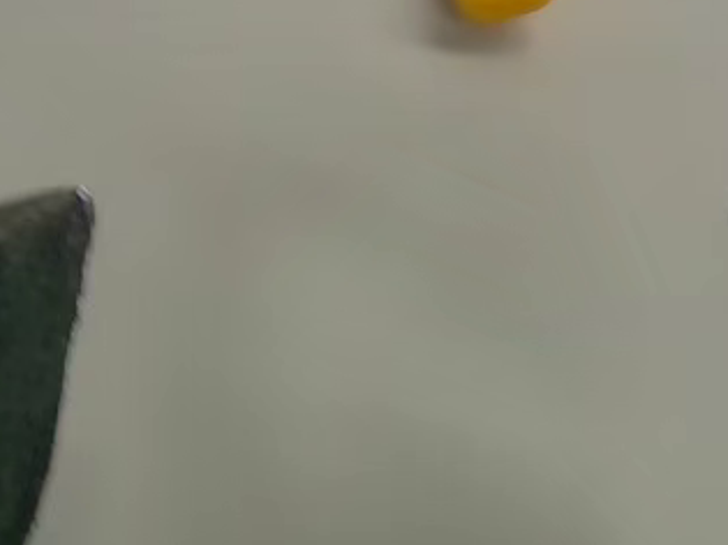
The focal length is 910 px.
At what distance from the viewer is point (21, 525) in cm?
8.0

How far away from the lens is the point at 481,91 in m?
0.16

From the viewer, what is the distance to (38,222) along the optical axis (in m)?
0.09

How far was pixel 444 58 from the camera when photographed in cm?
16.4

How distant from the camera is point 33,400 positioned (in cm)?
8.2
